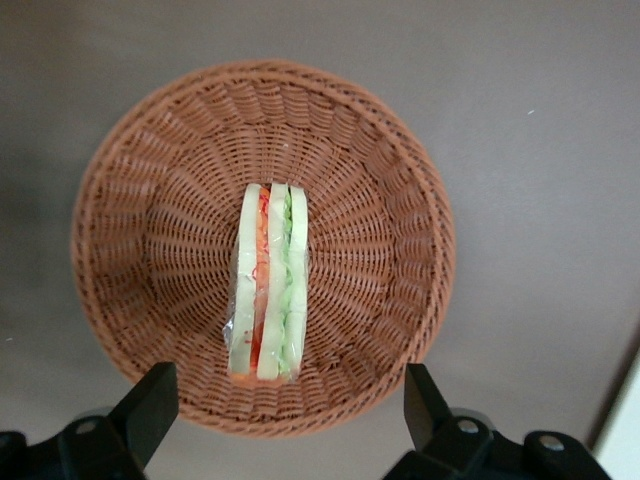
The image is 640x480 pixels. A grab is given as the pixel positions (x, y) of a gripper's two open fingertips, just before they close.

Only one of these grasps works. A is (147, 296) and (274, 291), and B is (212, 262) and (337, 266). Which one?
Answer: B

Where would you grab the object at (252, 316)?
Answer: [[226, 275], [322, 278]]

